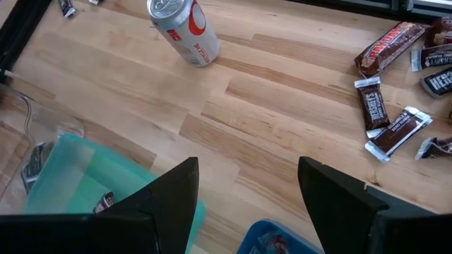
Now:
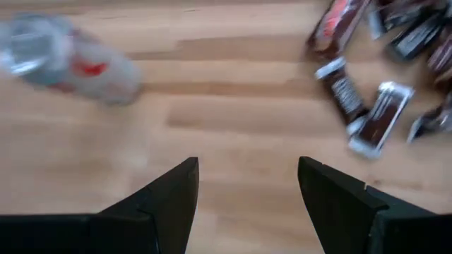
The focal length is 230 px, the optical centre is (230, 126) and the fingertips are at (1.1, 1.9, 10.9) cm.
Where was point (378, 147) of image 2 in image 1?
[386, 154]
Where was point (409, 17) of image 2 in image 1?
[447, 60]
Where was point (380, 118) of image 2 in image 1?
[395, 132]
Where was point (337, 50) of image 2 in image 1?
[377, 68]
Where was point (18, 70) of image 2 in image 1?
[154, 14]
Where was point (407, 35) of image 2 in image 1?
[441, 74]
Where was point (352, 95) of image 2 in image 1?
[377, 108]
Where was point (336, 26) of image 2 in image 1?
[381, 51]
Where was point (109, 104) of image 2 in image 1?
[192, 62]
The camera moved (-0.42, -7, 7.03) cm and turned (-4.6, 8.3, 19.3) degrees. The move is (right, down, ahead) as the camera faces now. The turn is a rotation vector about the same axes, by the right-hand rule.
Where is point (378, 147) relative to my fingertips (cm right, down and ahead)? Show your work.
Same point in image 1: (386, 154)
Lens distortion: small
With the camera's turn undone = (386, 154) rotated by (4.6, -8.3, -19.3) degrees = (340, 91)
Shift in y = 91 - 147 = -56 px
Pixels from centre = 91 - 126 = -35 px
Depth = (focal length * move down - pixels from centre * move ahead) / shift = (230 * (-7) - (-35) * 7.03) / (-56) = (-1610 - (-246.05)) / (-56) = -1363.95 / (-56) = 24.4 cm
Right of the camera: about 15.9 cm
Down from the camera: about 2.3 cm
From the fingertips = (right, down, depth) - fingertips = (15.9, 2.3, 24.4) - (1.1, 1.9, 10.9) = (14.8, 0.4, 13.5) cm
Between the fingers? no
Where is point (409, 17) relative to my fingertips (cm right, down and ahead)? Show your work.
Same point in image 1: (447, 60)
Lens distortion: small
With the camera's turn undone = (447, 60) rotated by (4.6, -8.3, -19.3) degrees = (365, -11)
Shift in x = 365 - 409 = -44 px
Pixels from centre = 365 - 230 = 135 px
Depth = (focal length * move right - pixels from centre * move ahead) / shift = (230 * (-0.42) - 135 * 7.03) / (-44) = (-96.6 - 949.05) / (-44) = -1045.65 / (-44) = 23.8 cm
Right of the camera: about 18.8 cm
Down from the camera: about -11.6 cm
From the fingertips = (right, down, depth) - fingertips = (18.8, -11.6, 23.8) - (1.1, 1.9, 10.9) = (17.7, -13.5, 12.9) cm
Between the fingers? no
